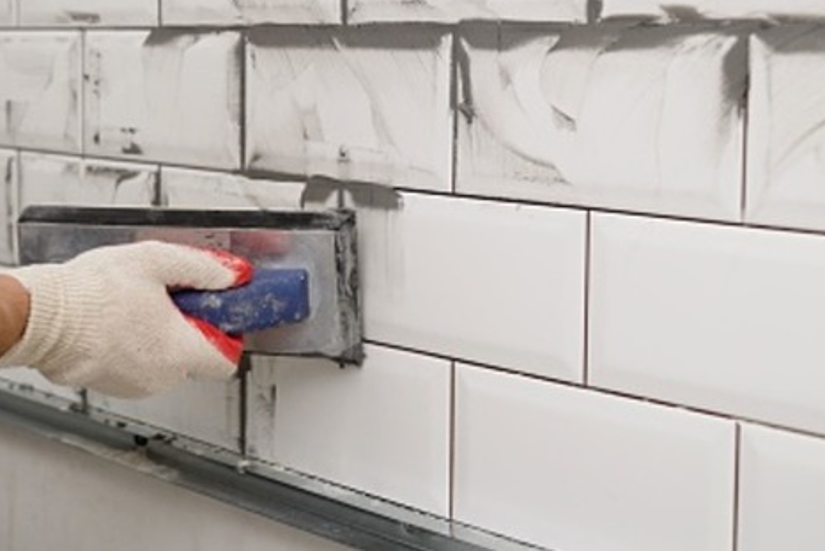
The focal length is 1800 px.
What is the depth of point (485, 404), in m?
1.106
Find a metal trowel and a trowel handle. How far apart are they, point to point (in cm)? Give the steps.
Metal trowel: at (271, 241), depth ≈ 115.3 cm
Trowel handle: at (252, 302), depth ≈ 112.8 cm
Difference in the image plane ≈ 3.8 cm
Depth difference = 115.3 − 112.8 = 2.5 cm
Total distance = √(difference in the image plane² + depth difference²) = √(3.8² + 2.5²) = 4.5 cm
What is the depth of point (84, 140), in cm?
136.4
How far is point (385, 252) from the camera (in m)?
1.161
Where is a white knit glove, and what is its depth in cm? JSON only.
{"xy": [124, 319], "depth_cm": 108.5}
